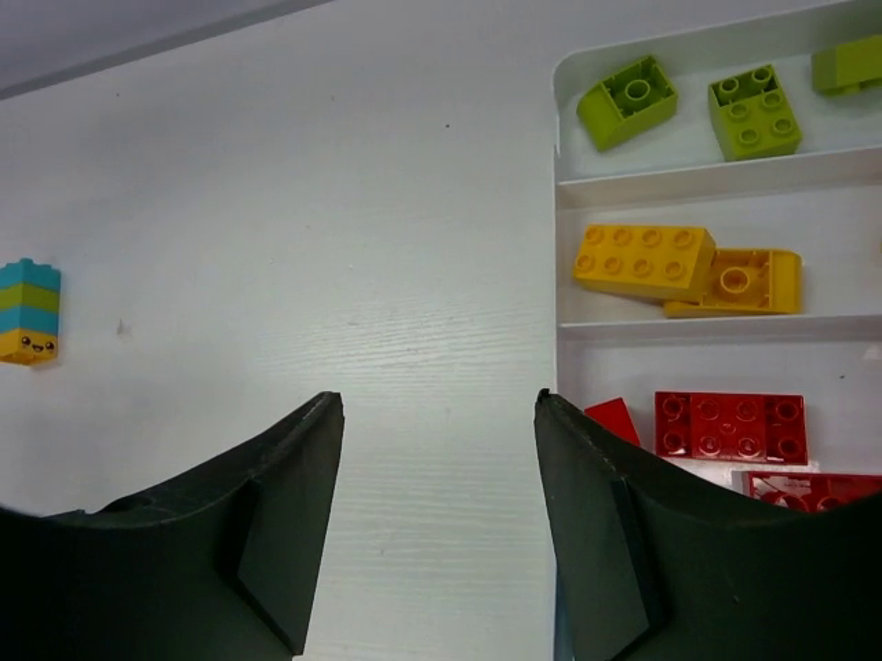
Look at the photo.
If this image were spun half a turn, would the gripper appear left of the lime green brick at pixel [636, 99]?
no
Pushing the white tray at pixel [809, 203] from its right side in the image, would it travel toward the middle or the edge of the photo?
the middle
